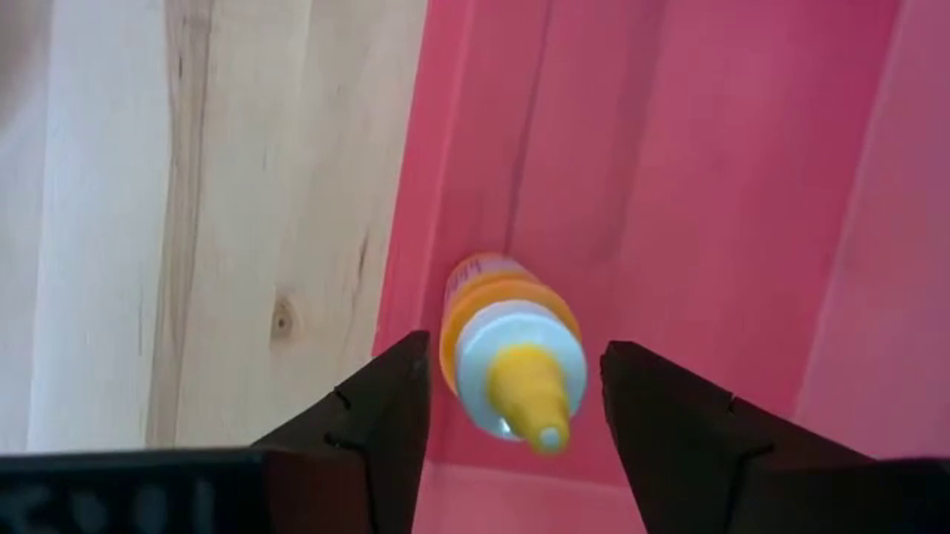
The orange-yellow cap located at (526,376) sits 8.8 cm from the camera.
